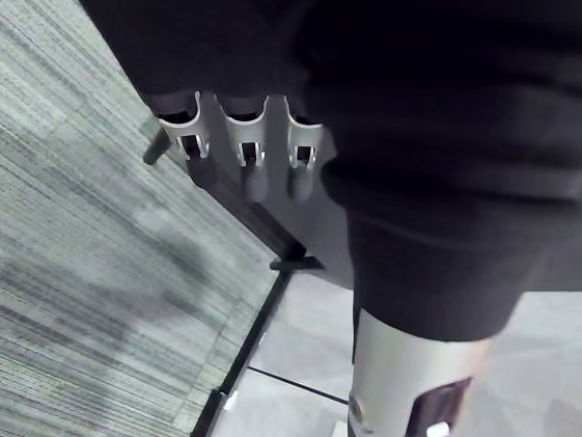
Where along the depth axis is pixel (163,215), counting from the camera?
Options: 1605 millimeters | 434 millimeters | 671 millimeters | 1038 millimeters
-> 671 millimeters
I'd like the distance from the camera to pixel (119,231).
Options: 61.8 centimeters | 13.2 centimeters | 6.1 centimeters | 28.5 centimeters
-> 61.8 centimeters
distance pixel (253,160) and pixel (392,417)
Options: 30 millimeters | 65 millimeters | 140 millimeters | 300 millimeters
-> 140 millimeters
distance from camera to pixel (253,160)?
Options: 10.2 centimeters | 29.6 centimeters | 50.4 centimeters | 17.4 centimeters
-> 17.4 centimeters
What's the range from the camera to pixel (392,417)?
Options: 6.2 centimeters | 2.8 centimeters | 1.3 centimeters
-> 6.2 centimeters
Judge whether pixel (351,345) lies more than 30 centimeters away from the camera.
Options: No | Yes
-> Yes
